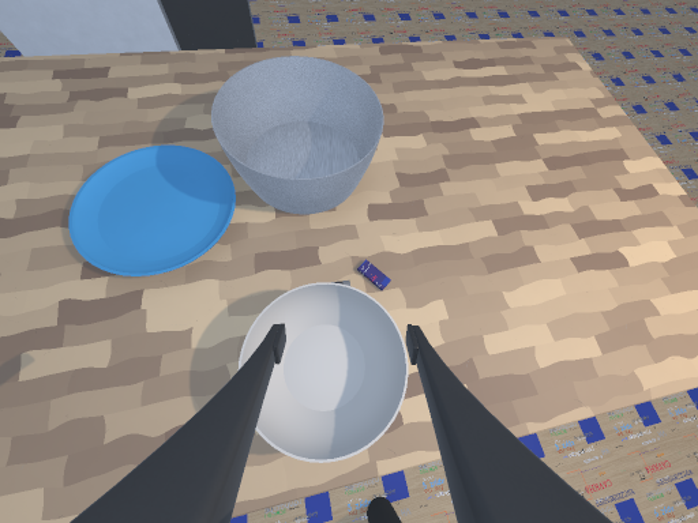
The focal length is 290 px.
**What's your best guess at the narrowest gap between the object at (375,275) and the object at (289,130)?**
10.9 centimeters

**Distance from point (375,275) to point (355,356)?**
12.6 centimeters

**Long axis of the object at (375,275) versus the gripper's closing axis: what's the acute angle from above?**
41 deg

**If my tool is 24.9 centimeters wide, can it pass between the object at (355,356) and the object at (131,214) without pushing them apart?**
nope

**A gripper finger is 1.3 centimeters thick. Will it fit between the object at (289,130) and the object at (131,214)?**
yep

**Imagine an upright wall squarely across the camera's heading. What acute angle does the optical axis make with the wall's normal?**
67 deg

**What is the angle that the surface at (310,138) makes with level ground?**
0 deg

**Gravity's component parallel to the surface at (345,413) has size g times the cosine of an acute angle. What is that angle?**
49 deg

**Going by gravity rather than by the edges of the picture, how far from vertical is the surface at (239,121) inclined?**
11 deg

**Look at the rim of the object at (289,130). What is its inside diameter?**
25.0 centimeters

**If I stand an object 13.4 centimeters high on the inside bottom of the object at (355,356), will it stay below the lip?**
nope

